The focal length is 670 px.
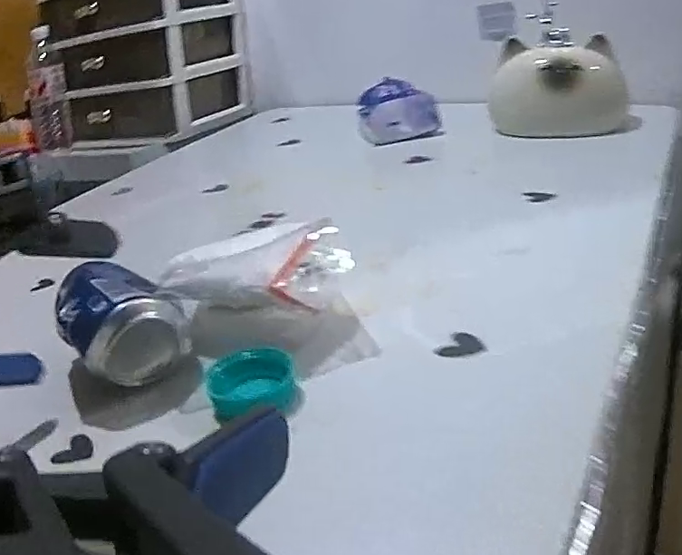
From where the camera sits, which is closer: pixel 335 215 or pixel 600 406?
pixel 600 406

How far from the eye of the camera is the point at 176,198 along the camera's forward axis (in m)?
0.757

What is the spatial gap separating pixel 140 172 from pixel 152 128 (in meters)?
0.181

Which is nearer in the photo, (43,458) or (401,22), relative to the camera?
(43,458)

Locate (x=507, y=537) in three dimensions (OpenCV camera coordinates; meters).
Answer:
(0.061, 0.101, 0.242)

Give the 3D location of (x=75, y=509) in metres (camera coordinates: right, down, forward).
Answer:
(-0.040, 0.033, 0.088)

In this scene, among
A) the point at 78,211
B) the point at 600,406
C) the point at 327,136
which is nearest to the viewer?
the point at 600,406

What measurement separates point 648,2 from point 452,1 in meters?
0.300

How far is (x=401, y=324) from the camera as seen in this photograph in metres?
0.417

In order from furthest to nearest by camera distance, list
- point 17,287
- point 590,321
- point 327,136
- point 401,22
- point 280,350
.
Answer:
point 401,22, point 327,136, point 17,287, point 280,350, point 590,321

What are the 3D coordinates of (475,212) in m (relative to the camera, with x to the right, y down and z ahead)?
(0.116, -0.056, 0.575)

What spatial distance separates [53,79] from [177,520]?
3.885ft

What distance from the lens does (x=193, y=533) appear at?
0.075 metres

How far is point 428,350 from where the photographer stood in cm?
38.3

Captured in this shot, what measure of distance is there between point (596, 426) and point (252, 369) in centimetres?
18.8

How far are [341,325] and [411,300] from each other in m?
0.051

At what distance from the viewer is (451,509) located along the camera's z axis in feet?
0.866

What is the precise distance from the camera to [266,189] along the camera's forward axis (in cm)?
73.7

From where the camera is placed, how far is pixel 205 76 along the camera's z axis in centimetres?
110.1

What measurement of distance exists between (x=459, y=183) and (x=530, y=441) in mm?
400

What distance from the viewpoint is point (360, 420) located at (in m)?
0.334

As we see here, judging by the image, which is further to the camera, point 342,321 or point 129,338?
point 342,321

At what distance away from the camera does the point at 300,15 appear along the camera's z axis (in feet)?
3.623
